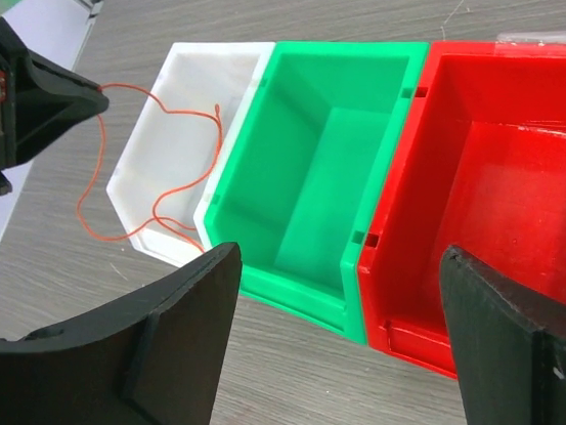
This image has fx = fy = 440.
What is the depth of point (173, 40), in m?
0.533
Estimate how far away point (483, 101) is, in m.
0.286
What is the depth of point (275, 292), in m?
0.300
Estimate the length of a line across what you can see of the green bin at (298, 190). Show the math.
True size ≈ 18.2 cm
Edges: (279, 307), (336, 43)
Apparent size = √((336 − 279)² + (307 − 43)²) = 270 px
